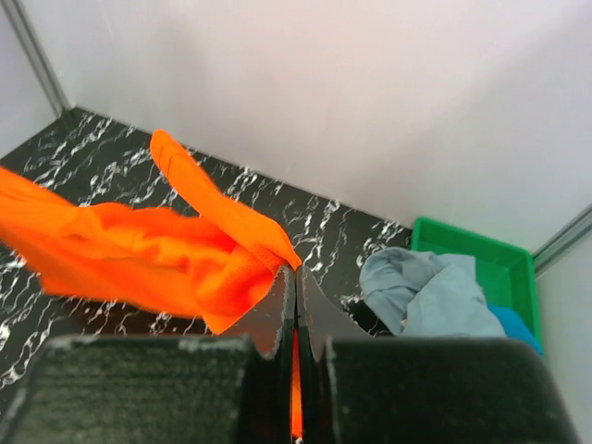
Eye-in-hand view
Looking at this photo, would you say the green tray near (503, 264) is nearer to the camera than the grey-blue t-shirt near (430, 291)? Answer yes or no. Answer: No.
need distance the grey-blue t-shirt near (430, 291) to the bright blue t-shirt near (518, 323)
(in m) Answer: 0.197 meters.
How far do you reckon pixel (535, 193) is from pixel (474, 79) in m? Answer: 0.250 meters.
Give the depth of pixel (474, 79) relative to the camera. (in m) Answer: 0.542 meters.
